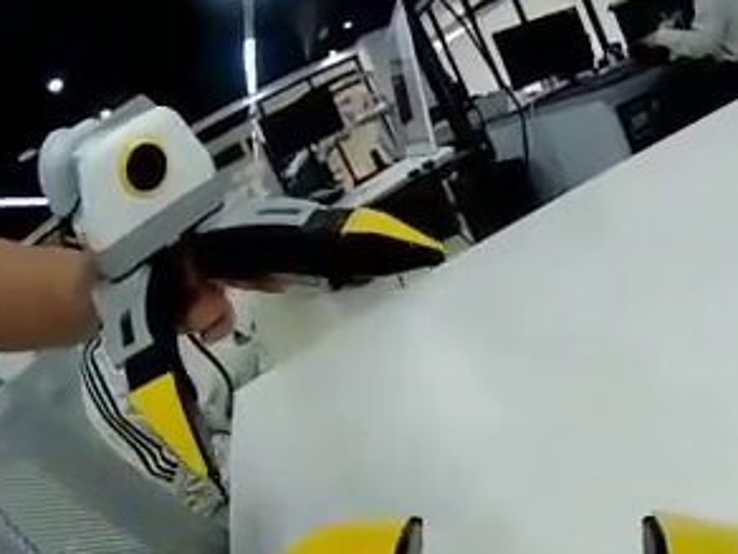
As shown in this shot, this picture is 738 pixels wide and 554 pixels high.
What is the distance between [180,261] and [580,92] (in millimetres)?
2196

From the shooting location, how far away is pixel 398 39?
0.845m

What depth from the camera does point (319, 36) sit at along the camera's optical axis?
958 mm

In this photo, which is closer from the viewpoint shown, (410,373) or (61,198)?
(61,198)

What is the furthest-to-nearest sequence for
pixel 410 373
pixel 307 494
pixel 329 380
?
pixel 329 380 > pixel 410 373 > pixel 307 494

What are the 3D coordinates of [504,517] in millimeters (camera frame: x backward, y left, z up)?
(-239, -61, -119)

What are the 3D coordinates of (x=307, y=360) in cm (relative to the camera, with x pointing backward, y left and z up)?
(-61.5, 7.4, -9.5)

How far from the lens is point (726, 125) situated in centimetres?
64.7

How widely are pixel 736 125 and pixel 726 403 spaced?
61.2 centimetres

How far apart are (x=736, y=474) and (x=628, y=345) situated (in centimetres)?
14.2

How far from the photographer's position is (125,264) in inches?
9.77

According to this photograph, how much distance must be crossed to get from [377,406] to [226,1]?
4.225 m

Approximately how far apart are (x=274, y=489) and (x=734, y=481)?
0.316 m

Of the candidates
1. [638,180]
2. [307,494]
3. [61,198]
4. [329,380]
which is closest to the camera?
[61,198]

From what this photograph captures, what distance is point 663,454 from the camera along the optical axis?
0.213 m

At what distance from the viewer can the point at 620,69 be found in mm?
2083

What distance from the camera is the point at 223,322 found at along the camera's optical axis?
317 millimetres

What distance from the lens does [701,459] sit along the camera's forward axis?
0.195 metres

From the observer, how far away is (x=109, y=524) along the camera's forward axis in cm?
30.9

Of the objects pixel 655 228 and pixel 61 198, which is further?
pixel 655 228

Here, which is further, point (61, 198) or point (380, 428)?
point (380, 428)

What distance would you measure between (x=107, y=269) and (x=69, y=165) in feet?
0.182

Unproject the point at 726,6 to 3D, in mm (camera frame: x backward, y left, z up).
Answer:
(-1515, -1293, 1064)
